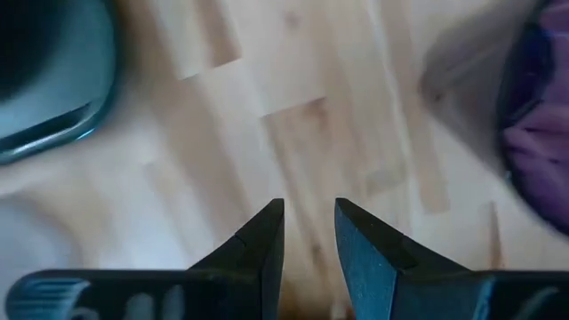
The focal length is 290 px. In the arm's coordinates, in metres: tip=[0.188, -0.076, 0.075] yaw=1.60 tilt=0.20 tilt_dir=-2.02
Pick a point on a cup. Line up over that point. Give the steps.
Cup: pixel (538, 133)
Spot straight below the gripper: (325, 156)
Error right in the picture ≈ 0.125 m
Error up in the picture ≈ 0.019 m
Picture right, in the arm's axes = (cos(yaw), sin(yaw)) = (cos(1.60), sin(1.60)) = (-0.029, 1.000)
Picture up, in the arm's axes = (-sin(yaw), cos(yaw)) = (-1.000, -0.029)
Move = error right × picture right + error up × picture up = 0.125 × (-0.029, 1.000) + 0.019 × (-1.000, -0.029) = (-0.023, 0.124) m
Goal = tip + move = (0.188, -0.076) + (-0.023, 0.124) = (0.165, 0.048) m
Distance to move = √((-0.023)² + 0.124²) = 0.126 m
Lined up before the move (within 0.02 m)? 0.126 ≥ 0.02, so no
